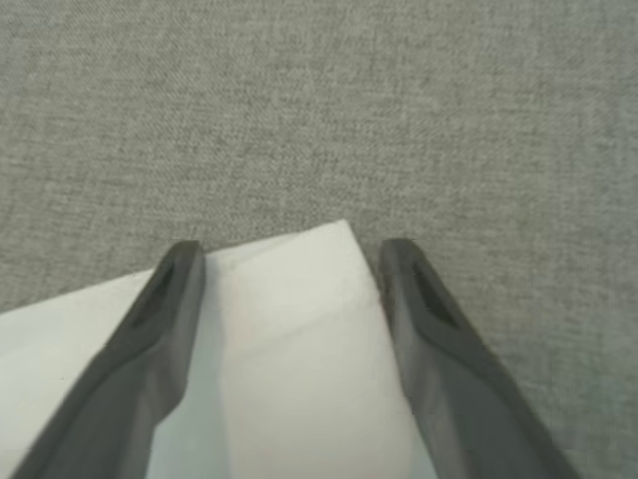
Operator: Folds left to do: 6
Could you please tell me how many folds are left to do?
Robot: There are 6 folds left to do.
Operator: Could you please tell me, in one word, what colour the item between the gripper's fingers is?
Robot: White
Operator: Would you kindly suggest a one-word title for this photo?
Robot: Grasp
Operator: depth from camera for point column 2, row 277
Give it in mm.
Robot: roughly 103 mm
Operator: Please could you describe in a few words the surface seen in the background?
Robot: A grey woven fabric surface
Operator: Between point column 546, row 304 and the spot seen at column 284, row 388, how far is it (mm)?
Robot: roughly 46 mm
